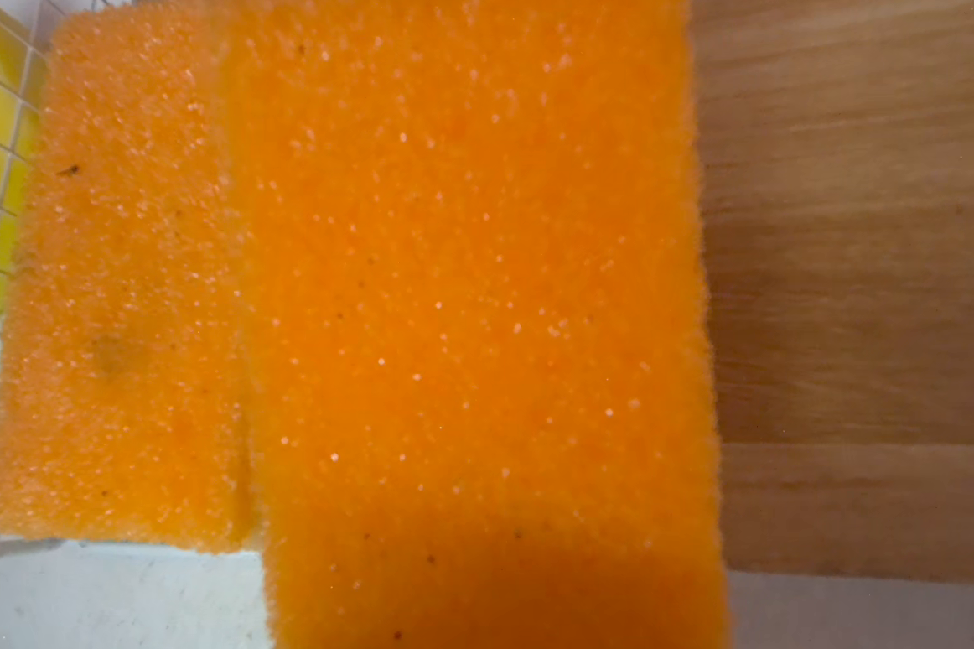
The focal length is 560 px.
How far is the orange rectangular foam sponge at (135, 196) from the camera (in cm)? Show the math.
Actual size ≈ 11.4 cm
Edges: (111, 539), (149, 4)
Size in the image = √((149 - 111)² + (539 - 4)²) = 536 px
Depth = focal length · actual size / size in the image = 560 · 11.4 / 536 = 11.9 cm
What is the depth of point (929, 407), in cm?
10.1
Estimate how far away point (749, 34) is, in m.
0.12
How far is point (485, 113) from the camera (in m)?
0.08
